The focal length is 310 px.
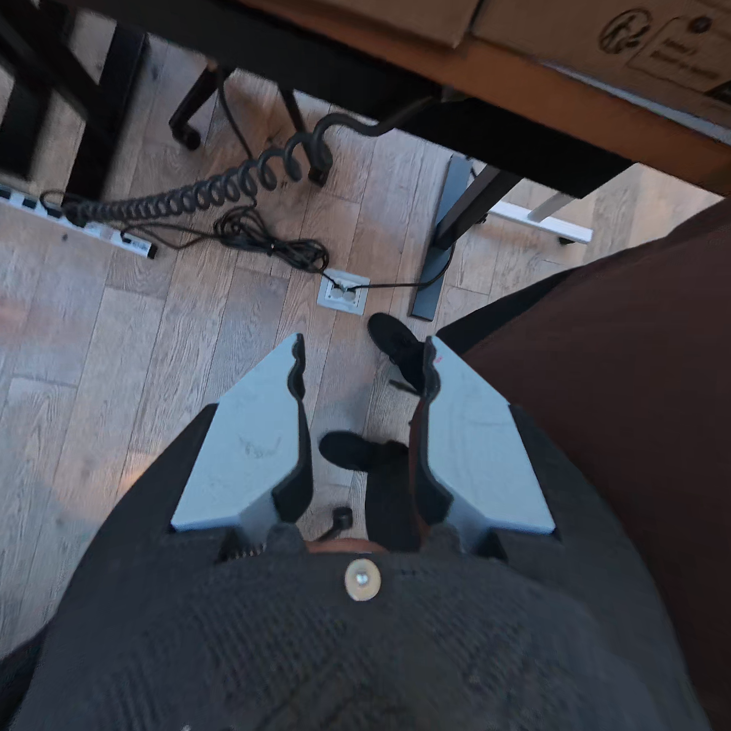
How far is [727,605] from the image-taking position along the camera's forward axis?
0.262 ft

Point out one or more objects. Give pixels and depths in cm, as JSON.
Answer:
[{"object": "brown desk", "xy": [553, 98], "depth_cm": 18.7}]

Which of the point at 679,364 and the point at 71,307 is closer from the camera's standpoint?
the point at 679,364

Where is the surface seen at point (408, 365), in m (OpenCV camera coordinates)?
(0.122, -0.001, 0.876)

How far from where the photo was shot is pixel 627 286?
0.139 meters

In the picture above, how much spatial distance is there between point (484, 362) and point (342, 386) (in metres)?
0.779

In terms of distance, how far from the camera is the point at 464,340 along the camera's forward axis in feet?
1.285

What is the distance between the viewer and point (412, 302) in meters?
1.018

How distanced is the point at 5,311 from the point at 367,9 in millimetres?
1208

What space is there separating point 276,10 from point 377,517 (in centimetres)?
48.3

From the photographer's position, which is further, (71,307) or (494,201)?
(71,307)

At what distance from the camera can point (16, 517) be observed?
2.767 ft

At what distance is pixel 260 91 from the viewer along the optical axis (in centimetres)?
95.3

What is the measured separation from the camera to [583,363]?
0.141 meters

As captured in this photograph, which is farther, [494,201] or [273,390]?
[494,201]

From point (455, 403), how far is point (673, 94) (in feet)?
0.772

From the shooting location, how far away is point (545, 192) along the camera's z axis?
3.593 feet

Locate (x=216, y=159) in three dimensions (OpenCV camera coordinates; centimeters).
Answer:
(-45.3, -62.7, 93.2)
